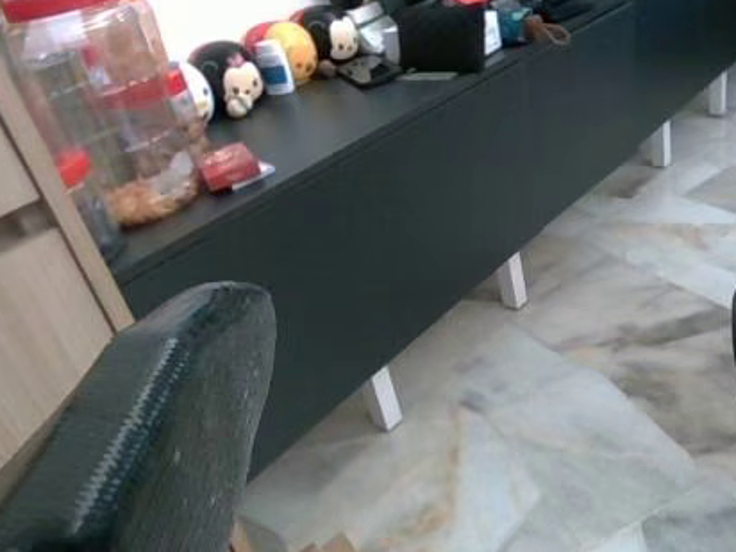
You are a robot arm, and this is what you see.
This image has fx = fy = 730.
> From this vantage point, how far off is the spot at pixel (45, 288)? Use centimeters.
About 53.6cm.
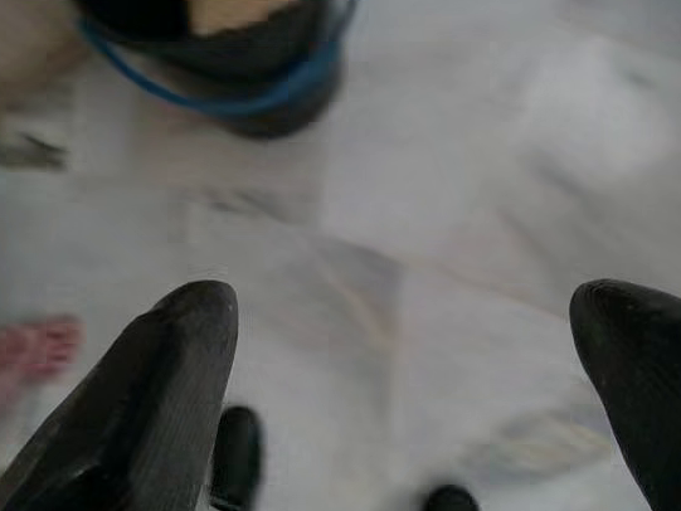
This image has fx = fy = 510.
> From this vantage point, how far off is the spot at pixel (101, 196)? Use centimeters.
About 82.6cm.
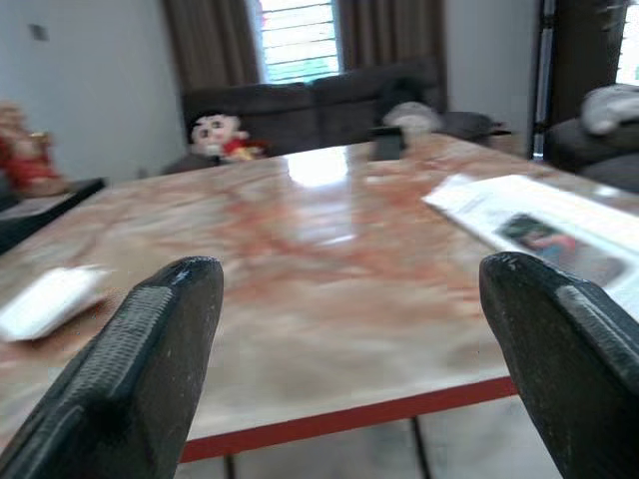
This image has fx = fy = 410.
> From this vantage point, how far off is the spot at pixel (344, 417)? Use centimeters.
About 24.6cm.
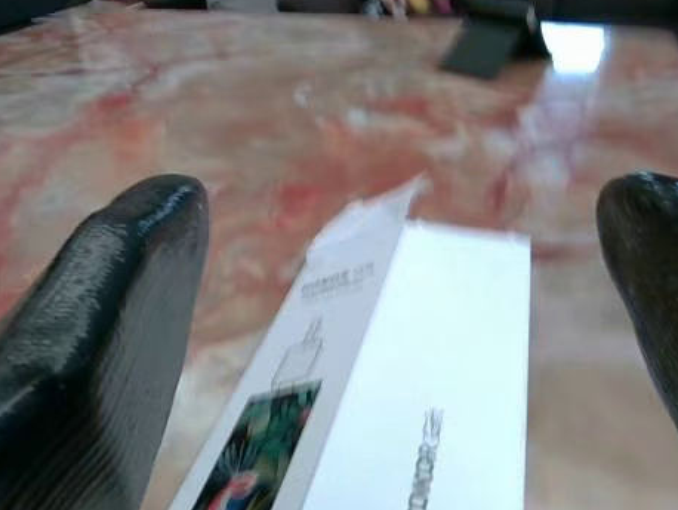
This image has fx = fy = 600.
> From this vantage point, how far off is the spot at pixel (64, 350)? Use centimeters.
About 5.8cm.
